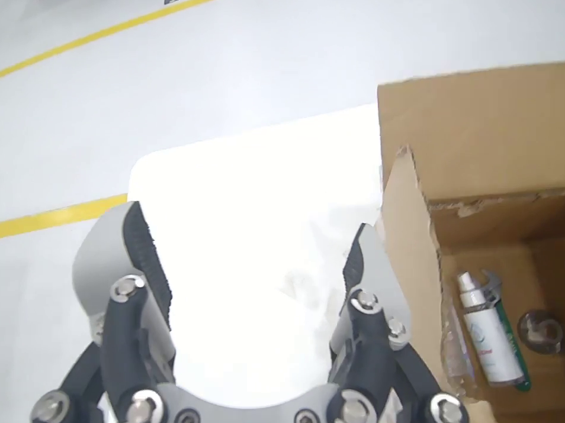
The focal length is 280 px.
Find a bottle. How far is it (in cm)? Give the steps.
Pixel: (499, 363)
Endpoints: (462, 273), (508, 385)
Size in the image = sqrt((508 - 462)**2 + (385 - 273)**2) = 121 px
Physical size ~ 13.9 cm
Distance from the camera = focal length * physical size / size in the image = 280 * 13.9 / 121 = 32.2 cm
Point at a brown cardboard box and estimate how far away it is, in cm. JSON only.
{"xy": [525, 161], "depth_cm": 25.2}
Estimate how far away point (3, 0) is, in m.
2.61
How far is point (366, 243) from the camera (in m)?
0.12
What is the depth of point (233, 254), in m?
0.48
